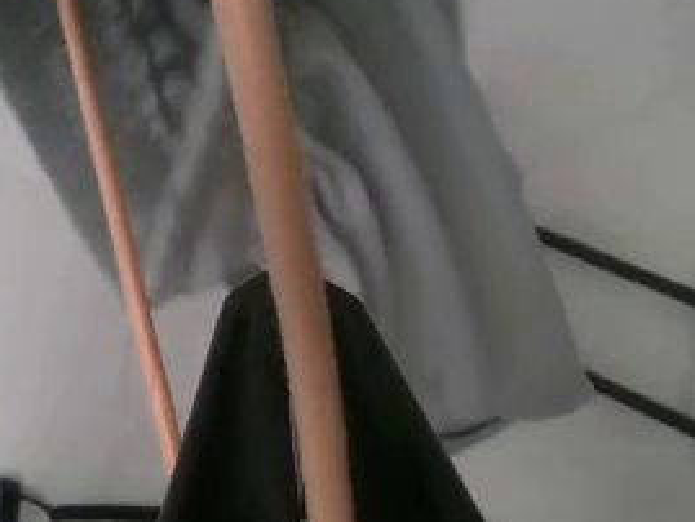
<question>Estimate the distance that separates the point at x=130, y=417 and the point at x=117, y=505. [cm] Format: JSON</question>
<answer>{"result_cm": 12.2}</answer>
<question>What distance separates the point at x=130, y=417 from the camera, in cm? Format: JSON</question>
<answer>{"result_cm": 113.2}</answer>
<question>The point at x=582, y=146: less than 300 cm from camera? Format: JSON</question>
<answer>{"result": true}</answer>
<question>How long would a straight line from the point at x=133, y=469 to the point at x=678, y=270 be, in cm? Format: JSON</question>
<answer>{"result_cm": 74.3}</answer>
<question>how far the point at x=34, y=479 from the point at x=582, y=146
[cm] Format: JSON</question>
<answer>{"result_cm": 87.4}</answer>
<question>What depth does the camera see the point at x=133, y=469 at, in cm? Format: JSON</question>
<answer>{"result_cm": 110.7}</answer>
<question>please estimate depth for the point at x=117, y=505
[cm] Format: JSON</question>
<answer>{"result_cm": 109.0}</answer>
